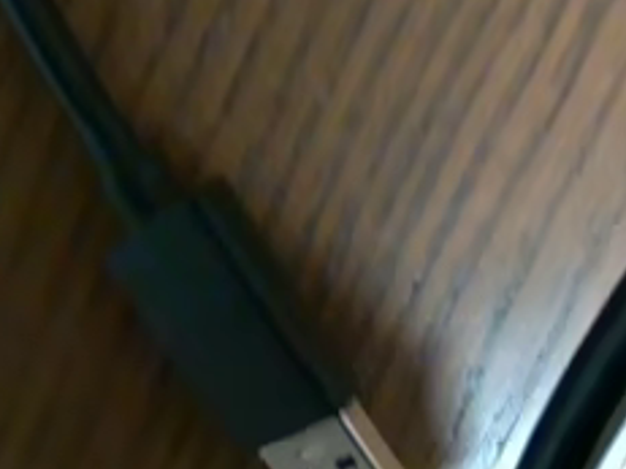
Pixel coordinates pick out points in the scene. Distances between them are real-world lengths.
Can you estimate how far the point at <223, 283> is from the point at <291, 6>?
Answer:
31 mm
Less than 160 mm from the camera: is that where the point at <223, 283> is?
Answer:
yep
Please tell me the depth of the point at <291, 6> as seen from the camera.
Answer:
98 mm
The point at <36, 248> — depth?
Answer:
100 mm
